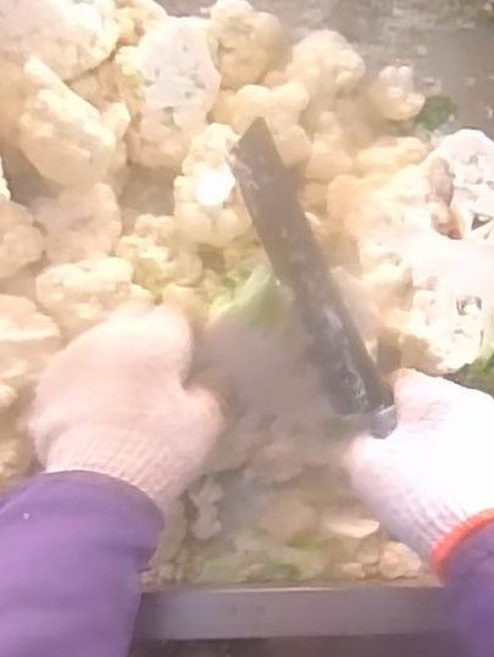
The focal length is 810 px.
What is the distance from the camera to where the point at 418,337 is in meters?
0.50

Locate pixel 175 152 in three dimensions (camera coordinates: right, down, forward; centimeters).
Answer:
(-4.4, -11.3, 58.9)

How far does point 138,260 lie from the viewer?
0.58 m

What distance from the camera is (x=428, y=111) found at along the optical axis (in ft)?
2.02

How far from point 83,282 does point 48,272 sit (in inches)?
0.92

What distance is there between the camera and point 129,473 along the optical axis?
407mm

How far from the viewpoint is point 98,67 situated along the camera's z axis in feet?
1.94

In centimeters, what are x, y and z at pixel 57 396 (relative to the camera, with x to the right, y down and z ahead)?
(-9.6, 3.9, 44.6)

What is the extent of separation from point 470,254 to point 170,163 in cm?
21.3

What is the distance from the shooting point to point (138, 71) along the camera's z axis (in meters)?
0.57

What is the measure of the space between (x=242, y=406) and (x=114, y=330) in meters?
0.11

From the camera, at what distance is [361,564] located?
52.5 centimetres

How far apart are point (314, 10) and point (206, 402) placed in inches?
13.49

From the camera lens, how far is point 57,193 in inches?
22.59

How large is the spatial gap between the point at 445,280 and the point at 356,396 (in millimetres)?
106

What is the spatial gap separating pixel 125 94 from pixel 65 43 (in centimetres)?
4.6

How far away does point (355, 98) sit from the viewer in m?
0.61

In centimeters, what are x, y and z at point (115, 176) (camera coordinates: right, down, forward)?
(-8.4, -9.8, 60.0)
